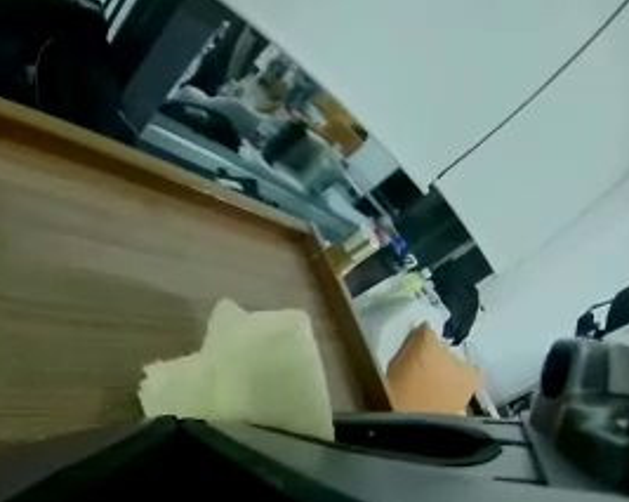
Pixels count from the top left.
In camera coordinates, the point at (373, 477) has a depth of 7 centimeters.
The cloth at (246, 371) has a depth from the camera of 12 centimeters.
The distance between the lens and the point at (213, 441) is 9 centimeters.
